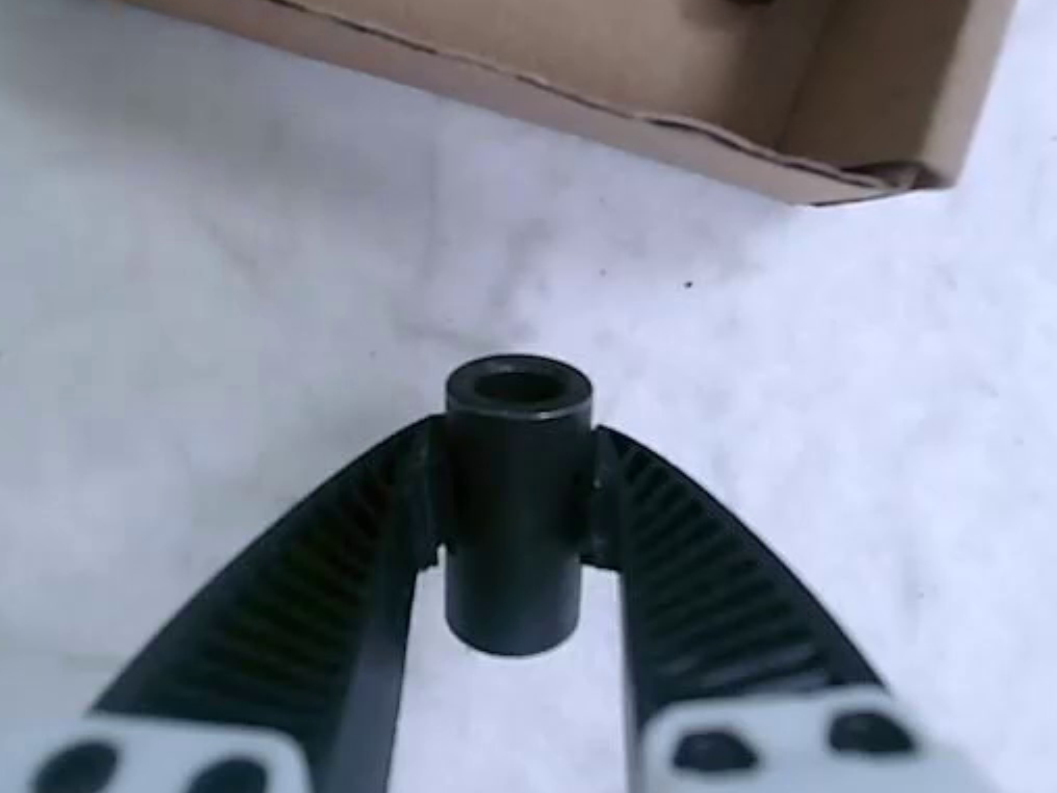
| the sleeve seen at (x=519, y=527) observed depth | 125 mm |
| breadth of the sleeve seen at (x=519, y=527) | 20 mm |
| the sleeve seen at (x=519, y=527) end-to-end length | 42 mm |
